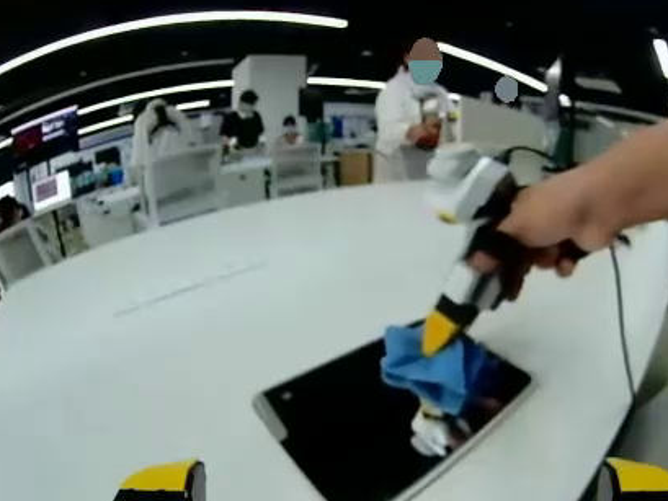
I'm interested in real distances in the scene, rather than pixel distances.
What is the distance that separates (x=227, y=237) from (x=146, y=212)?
1.425 meters

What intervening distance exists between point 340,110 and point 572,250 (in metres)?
6.129

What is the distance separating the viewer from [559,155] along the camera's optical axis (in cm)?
189.5

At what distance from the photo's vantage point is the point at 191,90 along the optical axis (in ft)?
18.395

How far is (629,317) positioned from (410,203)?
0.786m

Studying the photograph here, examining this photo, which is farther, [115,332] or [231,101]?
[231,101]

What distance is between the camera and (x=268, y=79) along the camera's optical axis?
5.591 metres

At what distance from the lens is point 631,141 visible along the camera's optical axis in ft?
0.595

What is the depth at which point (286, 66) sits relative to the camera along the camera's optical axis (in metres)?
5.630

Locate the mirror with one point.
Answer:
[340, 433]

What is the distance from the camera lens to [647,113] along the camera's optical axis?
3590 millimetres

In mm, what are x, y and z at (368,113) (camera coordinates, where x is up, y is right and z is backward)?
(2526, 535, -5996)

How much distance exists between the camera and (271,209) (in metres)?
1.099

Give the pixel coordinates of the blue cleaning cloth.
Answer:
(428,371)

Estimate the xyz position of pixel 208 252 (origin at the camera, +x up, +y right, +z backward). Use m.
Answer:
(0.005, -0.281, -0.741)

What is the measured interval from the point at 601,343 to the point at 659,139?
0.277 meters

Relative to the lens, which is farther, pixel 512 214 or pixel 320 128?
pixel 320 128

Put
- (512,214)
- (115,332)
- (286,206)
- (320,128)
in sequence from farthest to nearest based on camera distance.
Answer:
(320,128)
(286,206)
(115,332)
(512,214)

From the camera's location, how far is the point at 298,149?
130.36 inches

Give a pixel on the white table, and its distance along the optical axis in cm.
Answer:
(146, 353), 38.2 cm
